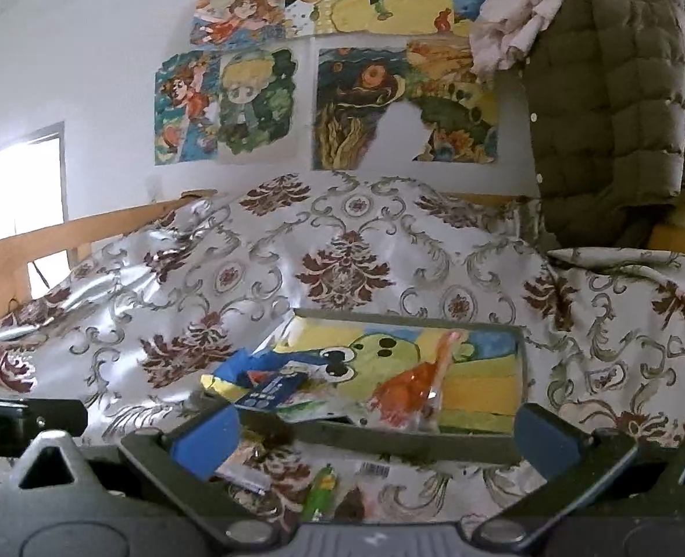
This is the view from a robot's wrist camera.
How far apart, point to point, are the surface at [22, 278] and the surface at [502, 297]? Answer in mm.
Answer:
850 mm
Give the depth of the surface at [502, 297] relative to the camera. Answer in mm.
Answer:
675 mm
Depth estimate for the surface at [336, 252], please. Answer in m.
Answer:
0.777 m
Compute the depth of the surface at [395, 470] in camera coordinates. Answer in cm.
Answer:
35.8 cm
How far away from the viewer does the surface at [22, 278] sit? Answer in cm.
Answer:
62.7 cm
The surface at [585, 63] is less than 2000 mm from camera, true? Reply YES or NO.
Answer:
YES
